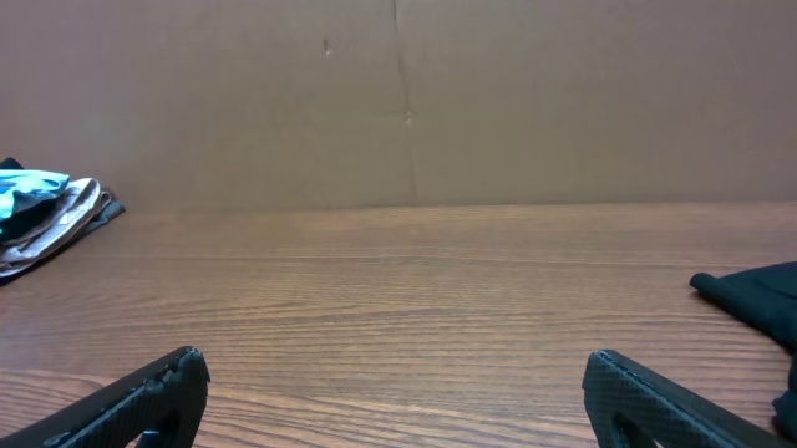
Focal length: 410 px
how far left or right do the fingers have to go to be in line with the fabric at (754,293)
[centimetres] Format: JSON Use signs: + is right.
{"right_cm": 31.9}
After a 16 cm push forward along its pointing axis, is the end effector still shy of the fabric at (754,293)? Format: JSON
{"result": true}
